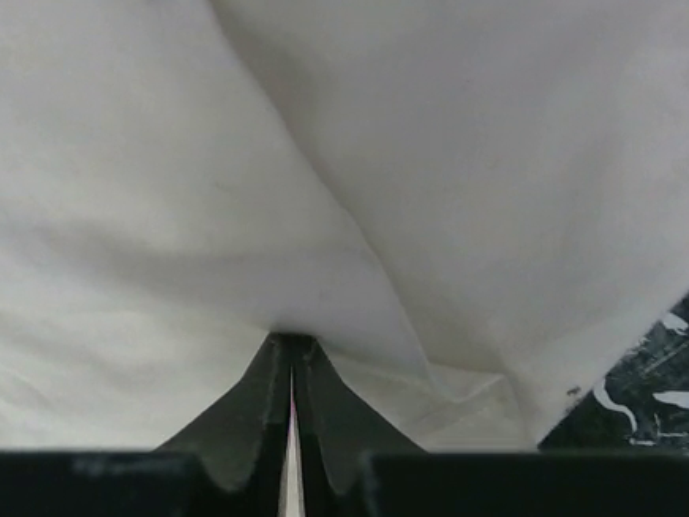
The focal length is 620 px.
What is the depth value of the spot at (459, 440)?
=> 15 centimeters
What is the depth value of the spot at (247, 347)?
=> 15 centimeters
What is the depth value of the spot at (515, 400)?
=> 15 centimeters
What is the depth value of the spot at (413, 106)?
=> 12 centimeters
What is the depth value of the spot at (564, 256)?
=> 13 centimeters
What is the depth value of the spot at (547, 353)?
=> 14 centimeters
